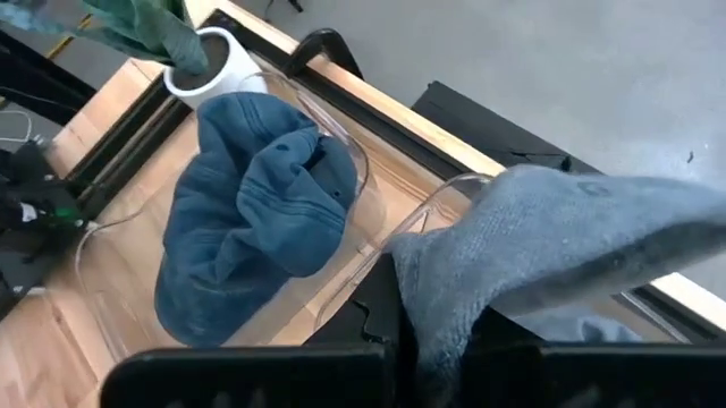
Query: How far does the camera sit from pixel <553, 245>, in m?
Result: 0.082m
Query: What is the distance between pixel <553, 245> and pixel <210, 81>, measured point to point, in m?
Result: 0.424m
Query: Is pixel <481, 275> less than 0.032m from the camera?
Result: No
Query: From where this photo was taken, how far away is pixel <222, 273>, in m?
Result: 0.267m
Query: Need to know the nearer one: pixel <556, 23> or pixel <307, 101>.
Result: Pixel <307, 101>
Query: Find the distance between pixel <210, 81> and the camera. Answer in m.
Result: 0.412m
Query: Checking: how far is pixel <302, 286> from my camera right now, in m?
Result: 0.374m
